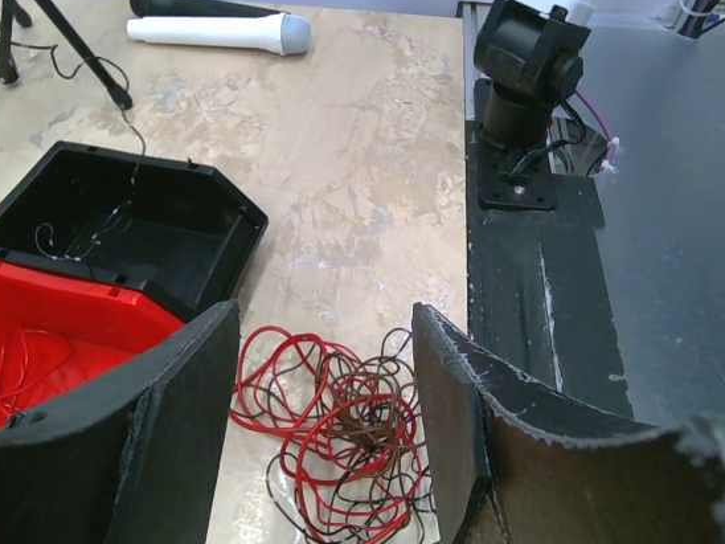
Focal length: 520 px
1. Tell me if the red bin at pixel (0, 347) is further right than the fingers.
No.
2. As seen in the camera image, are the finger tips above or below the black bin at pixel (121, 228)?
Below.
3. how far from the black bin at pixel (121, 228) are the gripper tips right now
0.373 metres.
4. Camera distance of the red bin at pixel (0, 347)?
0.384 metres.
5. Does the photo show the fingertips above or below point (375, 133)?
Below.
